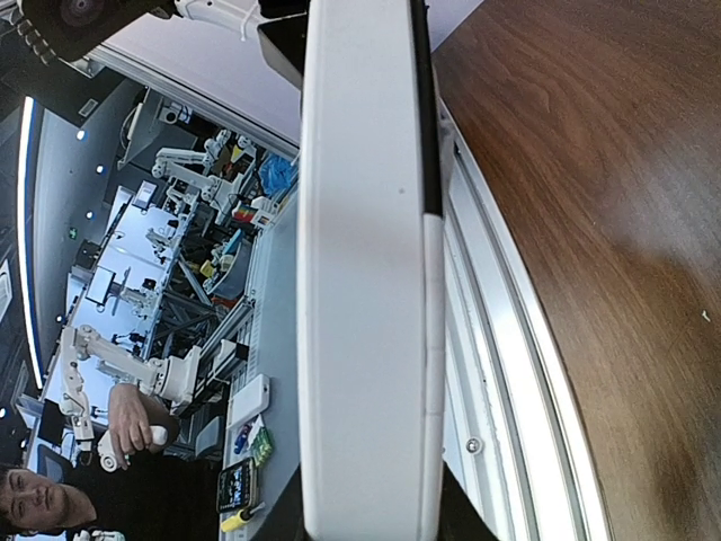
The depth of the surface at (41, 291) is 110.6 inches.
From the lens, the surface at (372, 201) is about 2.4 inches away.
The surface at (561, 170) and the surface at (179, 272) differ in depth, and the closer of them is the surface at (561, 170).
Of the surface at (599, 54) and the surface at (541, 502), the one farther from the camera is the surface at (599, 54).
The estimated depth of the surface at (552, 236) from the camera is 10.0 inches.
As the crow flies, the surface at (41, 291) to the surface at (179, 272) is 59.9 inches.
